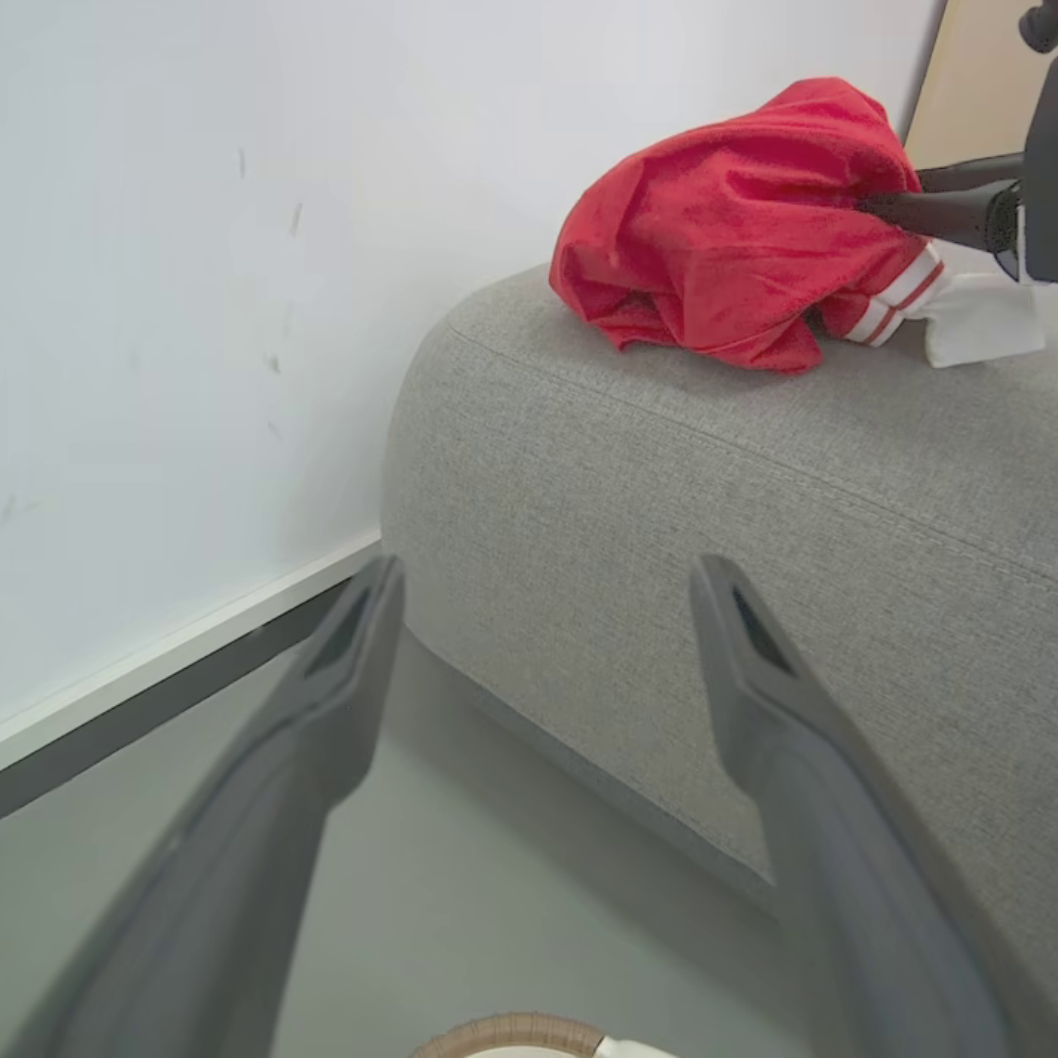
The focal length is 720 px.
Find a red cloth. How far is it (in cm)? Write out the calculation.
Pixel: (723, 239)
Edges: (588, 320), (914, 177)
Size in the image = √((914 - 588)² + (320 - 177)²) = 356 px
Physical size ≈ 17.0 cm
Depth = focal length × physical size / size in the image = 720 × 17.0 / 356 = 34.4 cm
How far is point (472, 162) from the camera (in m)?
0.57
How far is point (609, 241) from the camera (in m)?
0.34
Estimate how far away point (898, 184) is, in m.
0.34
